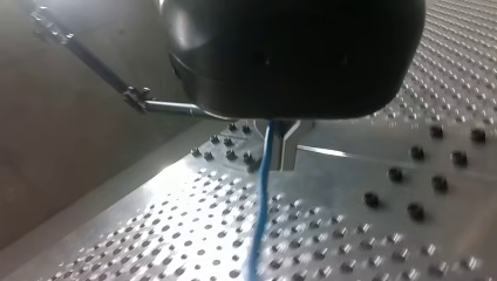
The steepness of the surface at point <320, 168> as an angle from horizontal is 0 deg.
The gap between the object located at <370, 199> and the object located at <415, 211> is 2 cm.
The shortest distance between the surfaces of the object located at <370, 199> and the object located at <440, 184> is 3 cm.
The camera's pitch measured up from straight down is 67 deg.
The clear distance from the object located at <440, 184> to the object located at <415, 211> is 2 cm.
